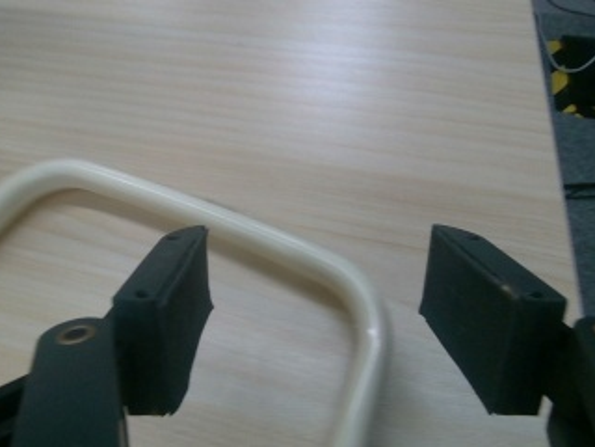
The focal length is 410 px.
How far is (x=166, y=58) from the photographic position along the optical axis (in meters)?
0.221

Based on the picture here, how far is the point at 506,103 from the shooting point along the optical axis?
19.6 cm

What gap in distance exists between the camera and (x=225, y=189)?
0.171 meters

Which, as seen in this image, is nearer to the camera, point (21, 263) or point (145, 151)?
point (21, 263)

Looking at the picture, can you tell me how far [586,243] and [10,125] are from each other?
3.725 feet

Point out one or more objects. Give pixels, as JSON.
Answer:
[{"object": "ring", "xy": [277, 244]}]

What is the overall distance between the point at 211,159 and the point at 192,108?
0.117ft

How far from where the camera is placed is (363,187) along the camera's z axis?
0.560ft

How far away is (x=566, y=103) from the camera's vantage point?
3.807ft

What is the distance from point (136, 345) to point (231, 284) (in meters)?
0.082

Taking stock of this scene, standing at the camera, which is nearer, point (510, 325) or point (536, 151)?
point (510, 325)

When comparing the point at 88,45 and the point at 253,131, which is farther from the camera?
the point at 88,45

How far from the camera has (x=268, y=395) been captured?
0.417 feet

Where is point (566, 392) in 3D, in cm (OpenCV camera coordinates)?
(4.4, 2.7, 6.7)

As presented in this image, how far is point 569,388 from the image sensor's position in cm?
6.6

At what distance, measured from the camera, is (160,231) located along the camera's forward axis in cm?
16.0

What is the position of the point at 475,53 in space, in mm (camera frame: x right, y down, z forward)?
(94, -91, 218)

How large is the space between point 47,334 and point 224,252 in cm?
9.4
